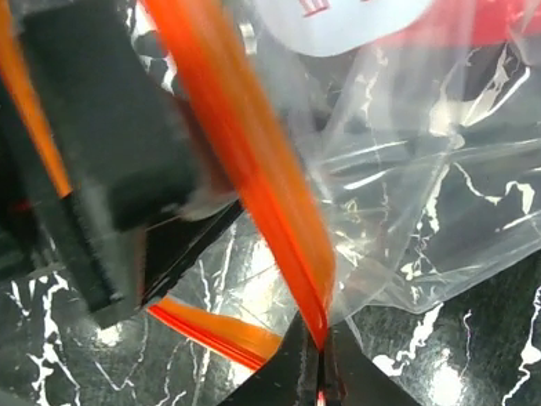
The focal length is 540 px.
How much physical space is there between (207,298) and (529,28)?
0.534 ft

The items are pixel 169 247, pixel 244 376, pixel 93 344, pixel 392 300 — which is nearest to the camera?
pixel 169 247

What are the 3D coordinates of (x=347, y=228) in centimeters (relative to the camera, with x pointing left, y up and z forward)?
(-3.0, -1.0, 20.7)

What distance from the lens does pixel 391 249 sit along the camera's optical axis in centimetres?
20.4

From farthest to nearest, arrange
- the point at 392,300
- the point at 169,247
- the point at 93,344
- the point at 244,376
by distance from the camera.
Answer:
the point at 93,344 → the point at 244,376 → the point at 392,300 → the point at 169,247

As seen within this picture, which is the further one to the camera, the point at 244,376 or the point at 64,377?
the point at 64,377

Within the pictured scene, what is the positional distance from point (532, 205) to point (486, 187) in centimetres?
1.7

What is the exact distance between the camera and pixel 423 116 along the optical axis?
0.194m

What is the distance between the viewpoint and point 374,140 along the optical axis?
19.9 cm

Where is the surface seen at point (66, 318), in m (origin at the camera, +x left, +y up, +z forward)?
(0.097, -0.056, 0.265)

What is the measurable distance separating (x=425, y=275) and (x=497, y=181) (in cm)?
4.4

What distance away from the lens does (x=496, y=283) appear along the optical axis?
19.1 cm

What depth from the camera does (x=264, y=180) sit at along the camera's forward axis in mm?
92

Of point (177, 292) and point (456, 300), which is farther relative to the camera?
point (177, 292)

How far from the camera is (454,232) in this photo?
0.196 m

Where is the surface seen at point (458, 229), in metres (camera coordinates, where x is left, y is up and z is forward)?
(-0.070, -0.010, 0.195)

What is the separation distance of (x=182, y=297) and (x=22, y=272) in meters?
0.116

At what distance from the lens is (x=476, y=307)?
7.63 inches

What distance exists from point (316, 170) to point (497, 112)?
68 millimetres

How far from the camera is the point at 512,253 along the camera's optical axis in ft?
0.617

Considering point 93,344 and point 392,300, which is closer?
point 392,300

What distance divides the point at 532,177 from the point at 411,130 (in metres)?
0.046

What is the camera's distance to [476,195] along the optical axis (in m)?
0.192
